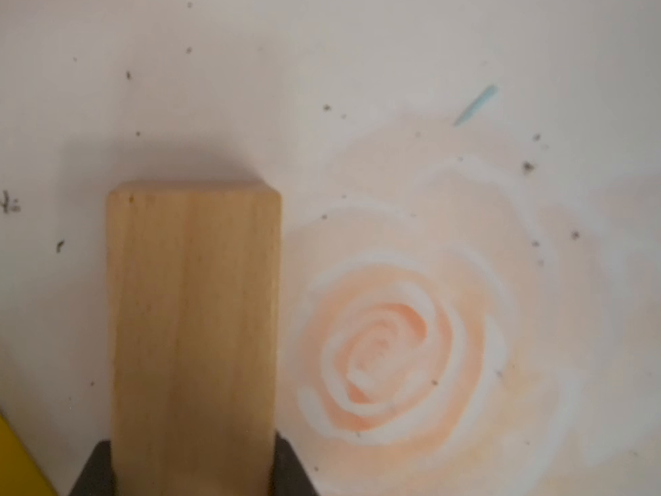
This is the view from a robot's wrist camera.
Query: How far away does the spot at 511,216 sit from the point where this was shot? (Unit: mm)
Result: 98 mm
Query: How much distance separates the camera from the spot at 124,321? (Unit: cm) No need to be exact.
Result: 7 cm
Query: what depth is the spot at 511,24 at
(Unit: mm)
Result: 90 mm
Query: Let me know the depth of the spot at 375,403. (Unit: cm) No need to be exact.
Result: 10 cm
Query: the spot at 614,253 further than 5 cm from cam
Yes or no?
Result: yes
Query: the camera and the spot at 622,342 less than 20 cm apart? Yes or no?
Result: yes
